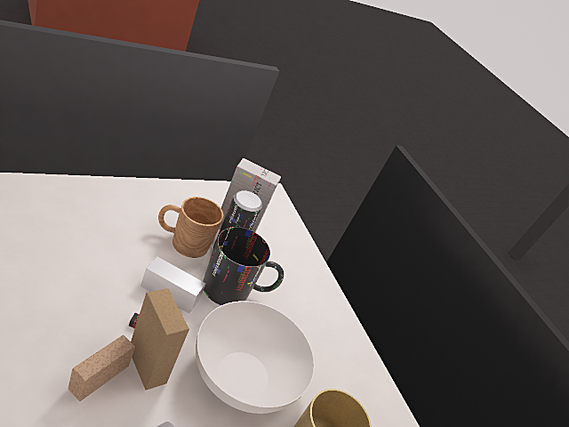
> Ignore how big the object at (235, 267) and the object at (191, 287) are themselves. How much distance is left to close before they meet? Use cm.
1.7
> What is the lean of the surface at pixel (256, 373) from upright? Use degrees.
90
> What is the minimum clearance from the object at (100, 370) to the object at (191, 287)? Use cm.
12.8
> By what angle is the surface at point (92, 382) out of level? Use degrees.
90
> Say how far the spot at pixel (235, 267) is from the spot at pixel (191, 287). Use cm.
7.7
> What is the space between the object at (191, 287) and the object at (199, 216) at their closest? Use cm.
7.1
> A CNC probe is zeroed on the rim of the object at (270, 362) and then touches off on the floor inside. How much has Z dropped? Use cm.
6.5
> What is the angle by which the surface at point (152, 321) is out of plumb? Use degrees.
0
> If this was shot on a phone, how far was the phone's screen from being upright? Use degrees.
36
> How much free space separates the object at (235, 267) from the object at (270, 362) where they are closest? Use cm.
3.8
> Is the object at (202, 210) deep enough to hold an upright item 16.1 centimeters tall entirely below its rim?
no
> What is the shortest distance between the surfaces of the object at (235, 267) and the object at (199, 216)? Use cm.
3.0
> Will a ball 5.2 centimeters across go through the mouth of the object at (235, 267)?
yes
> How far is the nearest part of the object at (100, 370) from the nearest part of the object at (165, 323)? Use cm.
0.9
